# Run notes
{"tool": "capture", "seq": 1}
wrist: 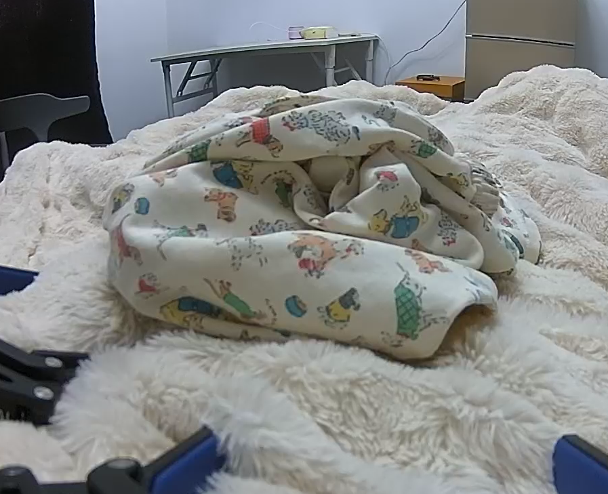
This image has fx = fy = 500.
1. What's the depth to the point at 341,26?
7 ft
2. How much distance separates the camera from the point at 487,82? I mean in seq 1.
5 ft
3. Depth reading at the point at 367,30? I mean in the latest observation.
7 ft
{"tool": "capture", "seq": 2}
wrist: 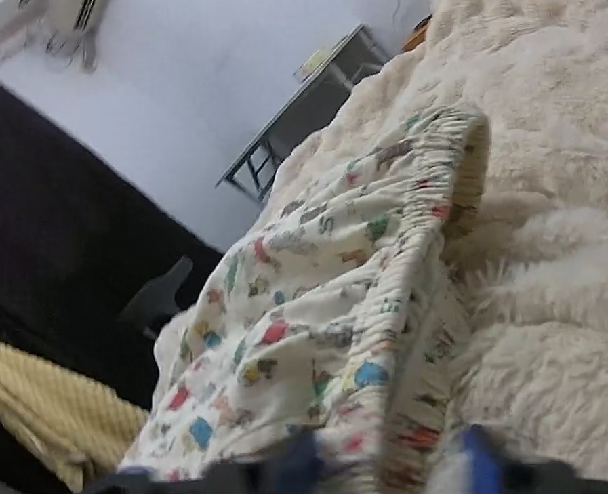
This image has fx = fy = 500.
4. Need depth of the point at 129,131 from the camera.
9 ft
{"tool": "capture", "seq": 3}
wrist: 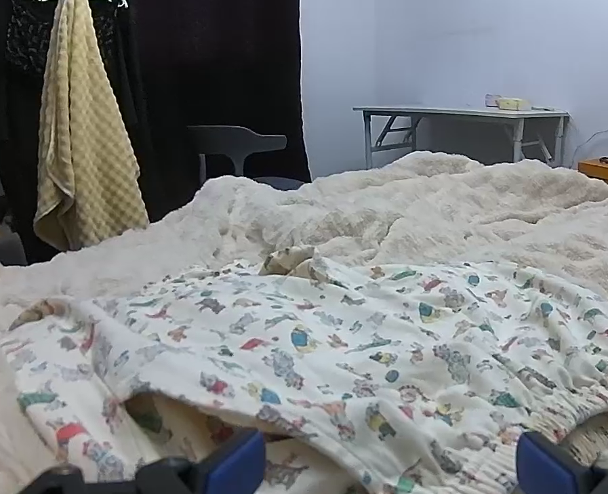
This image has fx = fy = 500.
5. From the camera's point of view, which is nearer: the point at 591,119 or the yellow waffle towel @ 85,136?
the yellow waffle towel @ 85,136
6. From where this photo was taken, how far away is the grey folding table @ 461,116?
7 ft
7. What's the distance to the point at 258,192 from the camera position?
4 ft
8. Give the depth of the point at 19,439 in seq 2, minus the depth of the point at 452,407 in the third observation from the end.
4 ft
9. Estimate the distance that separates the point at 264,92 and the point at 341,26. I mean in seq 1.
3 ft
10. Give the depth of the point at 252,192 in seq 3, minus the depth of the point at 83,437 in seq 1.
4 ft
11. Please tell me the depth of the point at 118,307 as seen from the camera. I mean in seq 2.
7 ft
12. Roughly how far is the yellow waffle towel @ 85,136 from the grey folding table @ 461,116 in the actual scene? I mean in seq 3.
5 ft
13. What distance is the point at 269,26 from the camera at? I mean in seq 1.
7 ft
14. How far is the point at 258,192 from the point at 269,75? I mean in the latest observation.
5 ft
